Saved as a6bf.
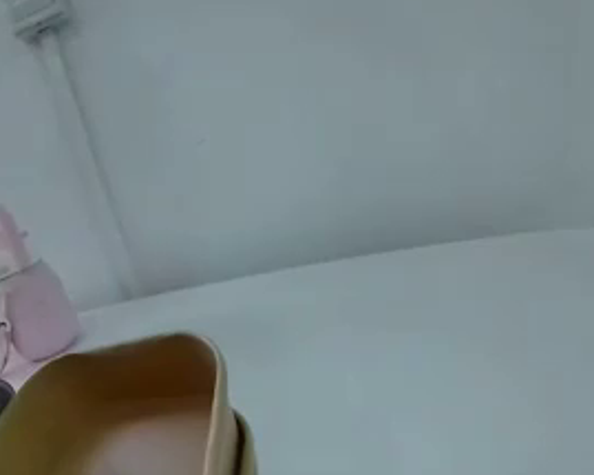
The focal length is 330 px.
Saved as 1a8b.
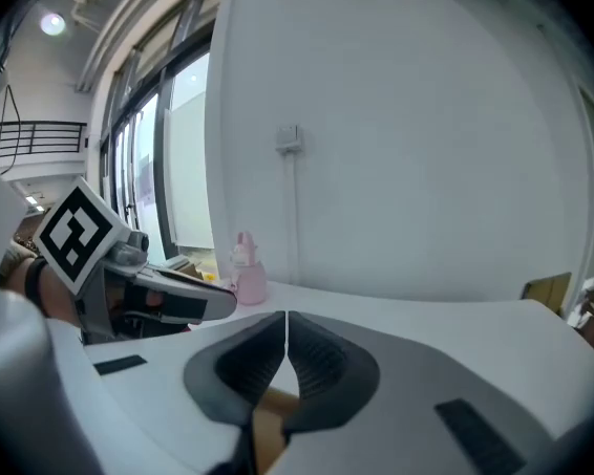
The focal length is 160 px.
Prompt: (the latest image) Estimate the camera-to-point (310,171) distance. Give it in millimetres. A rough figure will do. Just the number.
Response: 505

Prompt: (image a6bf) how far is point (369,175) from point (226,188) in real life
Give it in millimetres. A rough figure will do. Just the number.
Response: 238

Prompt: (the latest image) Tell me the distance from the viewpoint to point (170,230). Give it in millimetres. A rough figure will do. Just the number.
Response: 1265

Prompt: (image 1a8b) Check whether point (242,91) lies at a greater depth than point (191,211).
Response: No

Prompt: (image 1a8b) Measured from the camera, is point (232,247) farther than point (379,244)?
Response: Yes

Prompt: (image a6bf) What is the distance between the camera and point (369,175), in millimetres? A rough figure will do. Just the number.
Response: 592

